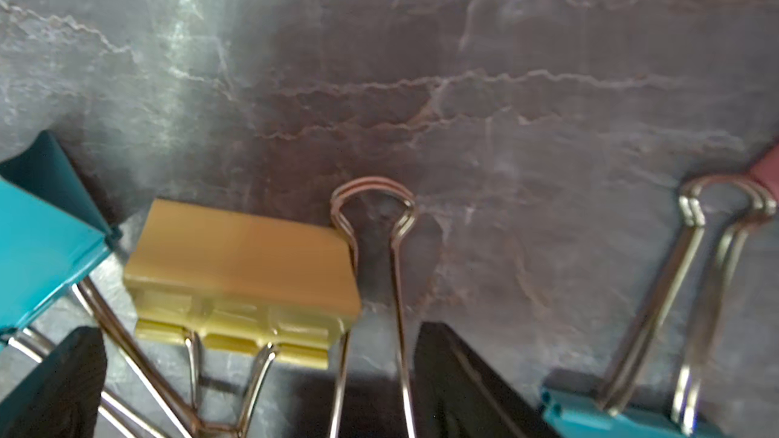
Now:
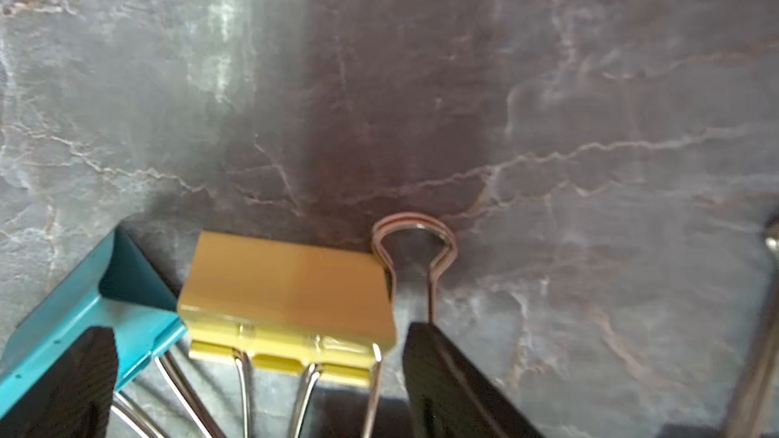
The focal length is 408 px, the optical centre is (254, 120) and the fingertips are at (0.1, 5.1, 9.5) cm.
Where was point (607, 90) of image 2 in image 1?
[566, 16]
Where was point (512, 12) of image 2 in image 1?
out of view
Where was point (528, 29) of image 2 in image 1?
out of view
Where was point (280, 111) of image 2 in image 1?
out of view
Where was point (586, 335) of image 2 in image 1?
[499, 270]
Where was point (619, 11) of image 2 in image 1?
out of view
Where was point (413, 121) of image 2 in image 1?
[369, 13]
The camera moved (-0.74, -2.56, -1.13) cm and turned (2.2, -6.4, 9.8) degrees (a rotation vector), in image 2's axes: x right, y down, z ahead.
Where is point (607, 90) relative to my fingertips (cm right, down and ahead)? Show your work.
In image 1: (566, 16)
Lens distortion: small
Without the rotation = (566, 16) rotated by (-2.2, 6.4, -9.8) degrees = (617, -36)
Shift in y = -36 - 90 = -126 px
Pixels from centre = -36 - 120 = -156 px
Depth = (focal length * move down - pixels from centre * move ahead) / shift = (408 * (-2.56) - (-156) * (-1.13)) / (-126) = (-1044.48 - 176.28) / (-126) = -1220.76 / (-126) = 9.7 cm
Right of the camera = (x - centre x) * depth / focal length = (607 - 254) * 9.7 / 408 = 8.4 cm
Down from the camera = (y - centre y) * depth / focal length = (90 - 120) * 9.7 / 408 = -0.7 cm
Offset = (right, down, depth) - fingertips = (8.4, -0.7, 9.7) - (0.1, 5.1, 9.5) = (8.3, -5.8, 0.2) cm
Between the fingers? no
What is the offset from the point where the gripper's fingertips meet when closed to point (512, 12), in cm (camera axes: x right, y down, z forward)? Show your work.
In image 1: out of view, so can't triangulate
Depth ≈ 9.9 cm
Right of the camera = (x - centre x) * depth / focal length = (512 - 254) * 9.9 / 408 = 6.3 cm
Down from the camera = (y - centre y) * depth / focal length = (12 - 120) * 9.9 / 408 = -2.6 cm
Offset = (right, down, depth) - fingertips = (6.3, -2.6, 9.9) - (0.1, 5.1, 9.5) = (6.2, -7.7, 0.4) cm
Between the fingers? no
